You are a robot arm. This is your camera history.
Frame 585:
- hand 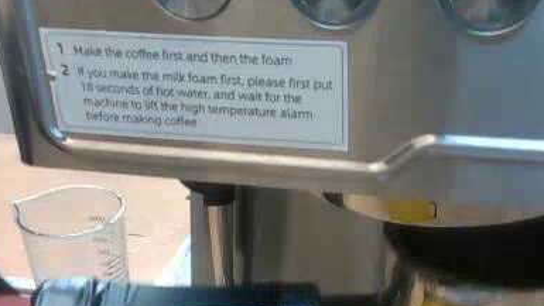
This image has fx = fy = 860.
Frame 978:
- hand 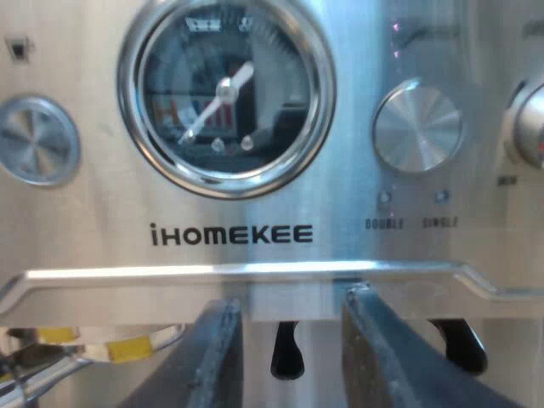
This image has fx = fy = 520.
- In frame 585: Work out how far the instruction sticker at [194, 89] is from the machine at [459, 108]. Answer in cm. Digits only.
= 5.9
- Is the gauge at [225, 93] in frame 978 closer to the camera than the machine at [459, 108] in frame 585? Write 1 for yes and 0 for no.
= 1
